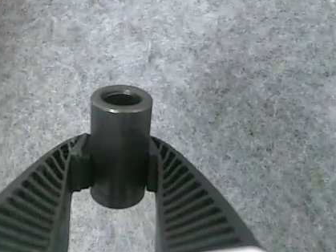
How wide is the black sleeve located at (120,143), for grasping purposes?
It's about 0.020 m across.
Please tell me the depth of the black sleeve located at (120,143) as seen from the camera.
Depth: 0.118 m.
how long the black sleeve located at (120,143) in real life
It measures roughly 0.043 m.
